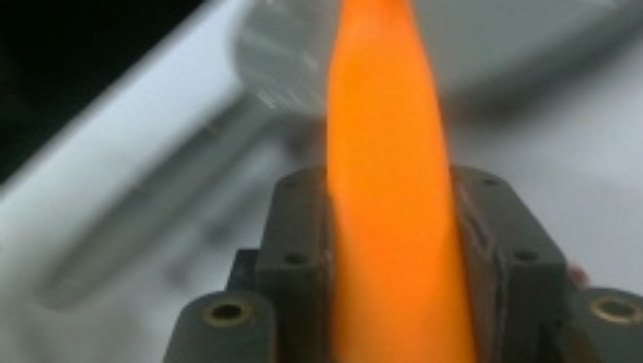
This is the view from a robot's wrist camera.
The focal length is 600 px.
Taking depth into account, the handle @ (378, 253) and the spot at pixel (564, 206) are 0.099 m apart.
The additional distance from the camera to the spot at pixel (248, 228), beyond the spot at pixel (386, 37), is 0.130 m.
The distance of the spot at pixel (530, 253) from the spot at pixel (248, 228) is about 0.159 m.
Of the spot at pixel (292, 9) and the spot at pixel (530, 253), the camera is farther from the spot at pixel (292, 9).
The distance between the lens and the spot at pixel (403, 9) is 0.098 m.
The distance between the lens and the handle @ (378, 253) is 0.086 m.
